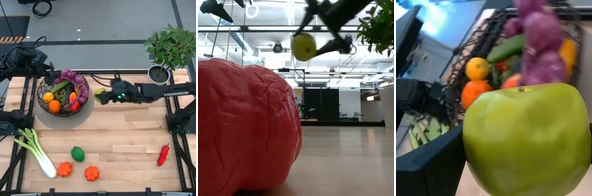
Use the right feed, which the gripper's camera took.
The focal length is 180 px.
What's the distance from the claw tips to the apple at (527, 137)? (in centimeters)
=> Approx. 3.2 cm
